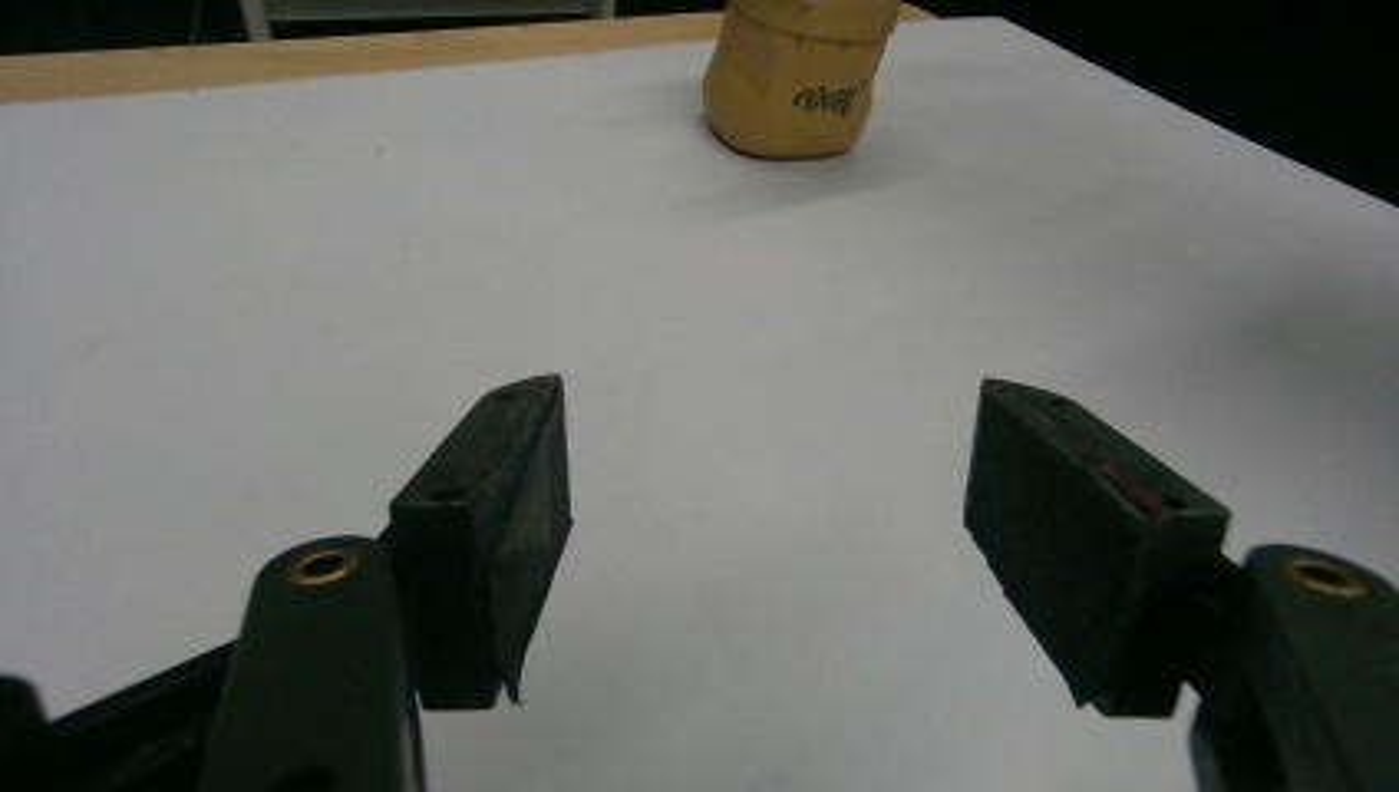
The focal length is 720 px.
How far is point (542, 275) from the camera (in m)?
0.266
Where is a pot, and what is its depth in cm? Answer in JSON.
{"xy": [793, 87], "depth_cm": 32.7}
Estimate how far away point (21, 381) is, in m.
0.196
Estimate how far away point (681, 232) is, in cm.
30.1
